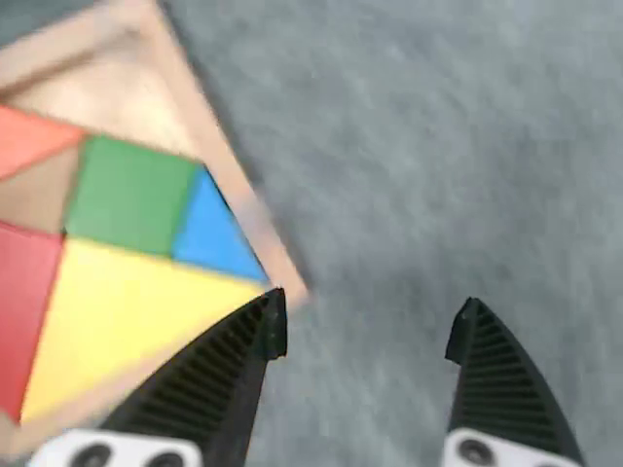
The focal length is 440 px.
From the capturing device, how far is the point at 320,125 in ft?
0.60

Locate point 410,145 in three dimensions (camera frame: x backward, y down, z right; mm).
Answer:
(-188, -35, 44)

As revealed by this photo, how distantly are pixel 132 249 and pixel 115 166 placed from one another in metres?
0.03

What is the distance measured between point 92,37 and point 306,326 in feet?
0.45

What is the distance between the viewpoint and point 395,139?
187 millimetres

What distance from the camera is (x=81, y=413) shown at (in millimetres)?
171

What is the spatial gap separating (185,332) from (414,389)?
102mm

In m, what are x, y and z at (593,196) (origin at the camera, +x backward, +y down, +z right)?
(-0.202, -0.015, 0.130)

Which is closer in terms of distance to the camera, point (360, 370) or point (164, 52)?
point (164, 52)

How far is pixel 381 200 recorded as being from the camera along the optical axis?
0.19m

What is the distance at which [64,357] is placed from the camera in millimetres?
168

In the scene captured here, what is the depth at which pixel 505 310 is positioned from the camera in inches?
7.86

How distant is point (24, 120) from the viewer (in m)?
0.15

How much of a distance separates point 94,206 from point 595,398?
23.6cm

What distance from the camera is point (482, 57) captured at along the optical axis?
190 millimetres

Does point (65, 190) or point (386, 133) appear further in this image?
point (386, 133)

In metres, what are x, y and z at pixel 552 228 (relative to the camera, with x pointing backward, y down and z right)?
(-0.200, 0.000, 0.110)

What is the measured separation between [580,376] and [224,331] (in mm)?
184

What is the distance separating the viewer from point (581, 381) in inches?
8.17

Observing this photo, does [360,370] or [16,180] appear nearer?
[16,180]

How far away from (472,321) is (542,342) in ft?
0.38
